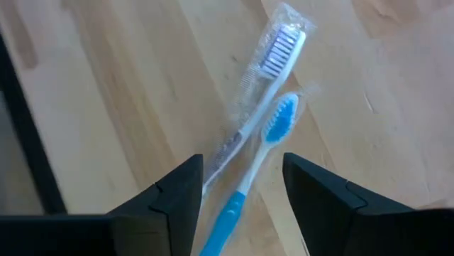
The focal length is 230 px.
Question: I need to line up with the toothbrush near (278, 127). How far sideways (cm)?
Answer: Right by 2 cm

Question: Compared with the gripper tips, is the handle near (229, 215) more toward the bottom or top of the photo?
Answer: Bottom

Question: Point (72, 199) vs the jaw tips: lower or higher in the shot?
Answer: Lower

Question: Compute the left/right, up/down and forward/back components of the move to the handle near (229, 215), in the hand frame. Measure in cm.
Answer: Left by 1 cm / down by 4 cm / forward by 2 cm

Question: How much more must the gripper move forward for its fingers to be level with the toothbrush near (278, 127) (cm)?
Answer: 2 cm

